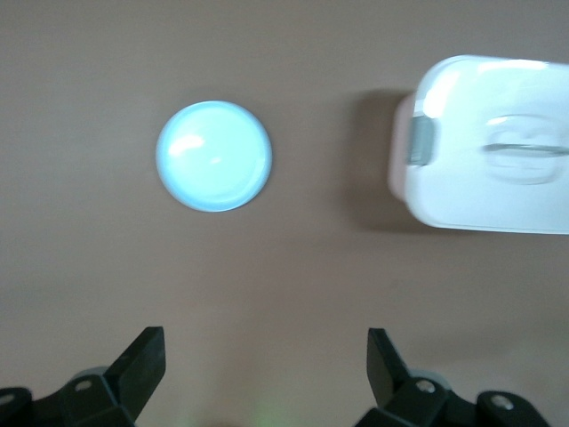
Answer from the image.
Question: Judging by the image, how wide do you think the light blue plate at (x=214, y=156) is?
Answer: The light blue plate at (x=214, y=156): about 7.6 in.

